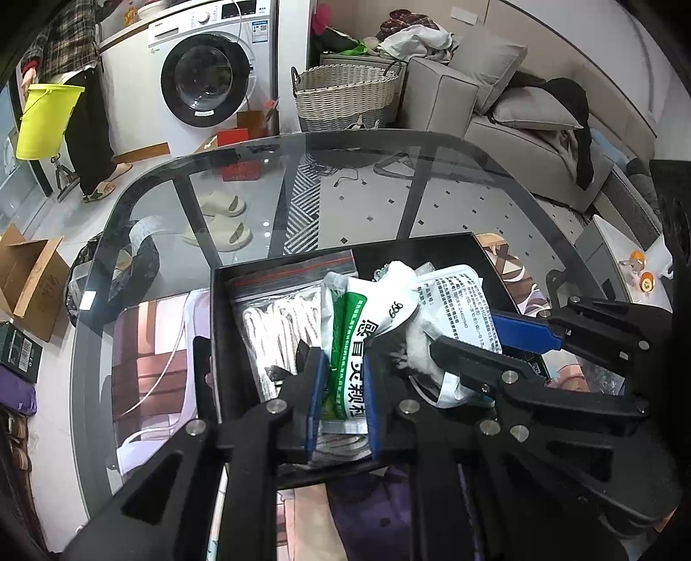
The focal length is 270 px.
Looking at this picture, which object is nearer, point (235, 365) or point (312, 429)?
point (312, 429)

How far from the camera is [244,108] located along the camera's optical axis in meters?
0.933

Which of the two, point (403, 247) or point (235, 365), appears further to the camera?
point (403, 247)

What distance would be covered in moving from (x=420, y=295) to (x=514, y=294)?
172 mm

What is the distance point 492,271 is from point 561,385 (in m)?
0.158

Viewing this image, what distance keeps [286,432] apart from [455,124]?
1.184 meters

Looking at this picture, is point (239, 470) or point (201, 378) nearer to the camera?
point (239, 470)

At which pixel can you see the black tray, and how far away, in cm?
(432, 245), 16.4 cm

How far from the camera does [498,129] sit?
2.842 ft

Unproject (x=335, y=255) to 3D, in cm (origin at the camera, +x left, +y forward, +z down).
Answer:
(0.4, 14.8, -1.8)

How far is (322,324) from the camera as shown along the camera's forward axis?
122 millimetres

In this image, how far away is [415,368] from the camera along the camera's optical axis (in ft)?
0.401

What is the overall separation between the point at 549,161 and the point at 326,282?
4.937 feet

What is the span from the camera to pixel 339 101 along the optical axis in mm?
786

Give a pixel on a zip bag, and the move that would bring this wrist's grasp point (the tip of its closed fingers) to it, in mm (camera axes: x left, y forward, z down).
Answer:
(277,314), offset (34, 3, -20)

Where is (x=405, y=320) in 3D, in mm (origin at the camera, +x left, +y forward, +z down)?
(-30, 125, 16)

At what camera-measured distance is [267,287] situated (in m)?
0.144

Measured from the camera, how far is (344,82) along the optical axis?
99.4cm

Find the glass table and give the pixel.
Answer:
(389, 172)

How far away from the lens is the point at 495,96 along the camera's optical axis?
2.707 feet

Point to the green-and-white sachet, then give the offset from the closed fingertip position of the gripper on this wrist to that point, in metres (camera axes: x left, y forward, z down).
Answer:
[350, 328], offset (-0.003, -0.009, -0.016)
